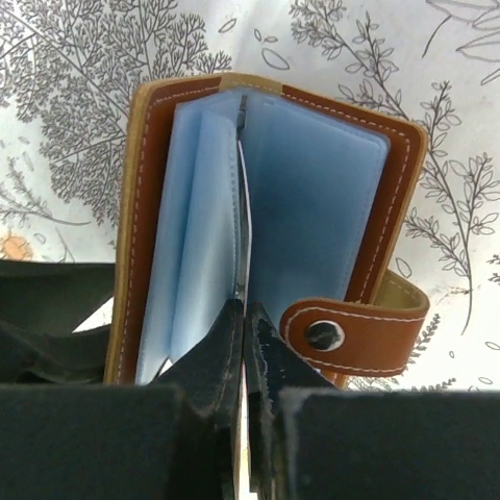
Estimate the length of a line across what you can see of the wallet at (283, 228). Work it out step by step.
Actual span ≈ 7.9 cm
Endpoints: (119, 227), (399, 230)
Span in the image = sqrt((399 - 119)^2 + (230 - 227)^2) = 280 px
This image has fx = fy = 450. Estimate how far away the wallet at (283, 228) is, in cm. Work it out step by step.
Distance = focal length * actual span / span in the image = 450 * 7.9 / 280 = 12.7 cm
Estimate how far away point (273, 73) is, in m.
0.158
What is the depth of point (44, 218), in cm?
22.2
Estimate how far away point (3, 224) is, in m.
0.233
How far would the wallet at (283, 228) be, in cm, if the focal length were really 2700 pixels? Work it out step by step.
Distance = focal length * actual span / span in the image = 2700 * 7.9 / 280 = 76.2 cm
